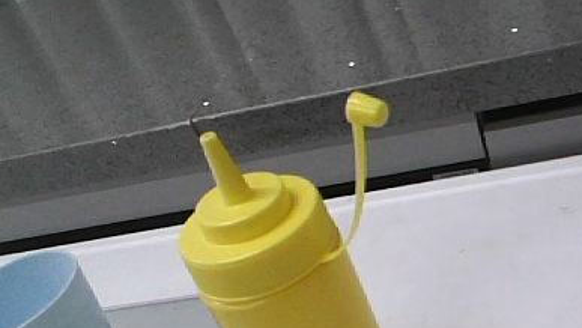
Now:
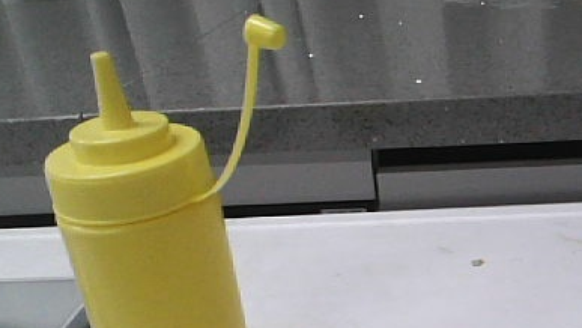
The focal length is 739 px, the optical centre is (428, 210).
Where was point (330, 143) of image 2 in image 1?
[432, 112]
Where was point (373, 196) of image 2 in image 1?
[484, 154]
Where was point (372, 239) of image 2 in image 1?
[489, 205]
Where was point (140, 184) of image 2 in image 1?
[270, 259]
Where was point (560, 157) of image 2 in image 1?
out of view
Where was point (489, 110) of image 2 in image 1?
out of view
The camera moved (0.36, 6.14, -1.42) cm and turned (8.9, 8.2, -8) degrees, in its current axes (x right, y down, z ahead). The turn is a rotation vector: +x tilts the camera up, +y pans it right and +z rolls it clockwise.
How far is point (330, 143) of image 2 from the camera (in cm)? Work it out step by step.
In image 1: (432, 112)
Lens distortion: small
Without the rotation = (432, 112) rotated by (-8.9, -8.2, 8) degrees = (332, 221)
Shift in y = 221 - 143 = 78 px
Pixels from centre = 221 - 210 = 11 px
Depth = (focal length * move down - pixels from centre * move ahead) / shift = (739 * 6.14 - 11 * (-1.42)) / 78 = (4537.46 - (-15.62)) / 78 = 4553.08 / 78 = 58.4 cm
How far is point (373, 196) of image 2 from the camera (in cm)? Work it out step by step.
In image 1: (484, 154)
Lens distortion: small
Without the rotation = (484, 154) rotated by (-8.9, -8.2, 8) degrees = (377, 270)
Shift in y = 270 - 196 = 74 px
Pixels from centre = 270 - 210 = 60 px
Depth = (focal length * move down - pixels from centre * move ahead) / shift = (739 * 6.14 - 60 * (-1.42)) / 74 = (4537.46 - (-85.2)) / 74 = 4622.66 / 74 = 62.5 cm
